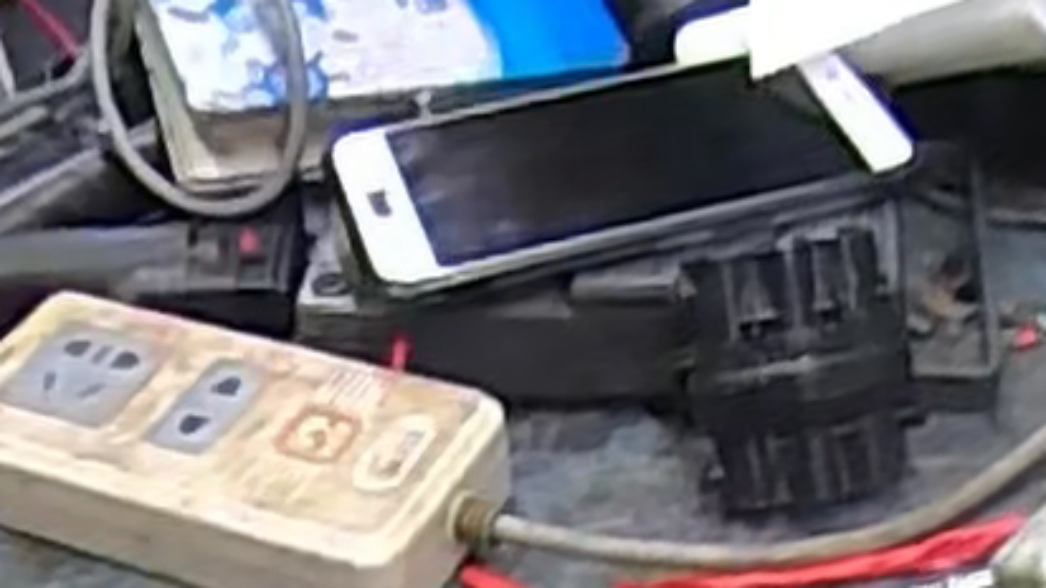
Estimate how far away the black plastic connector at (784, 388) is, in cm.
48.3
